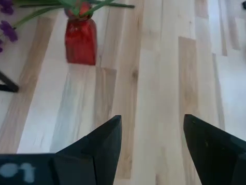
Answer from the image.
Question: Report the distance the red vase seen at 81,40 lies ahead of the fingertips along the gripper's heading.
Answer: 7 inches from the fingertips.

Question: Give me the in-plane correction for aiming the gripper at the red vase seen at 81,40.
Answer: Move 4 inches to the left and 2 inches up to align with the red vase seen at 81,40.

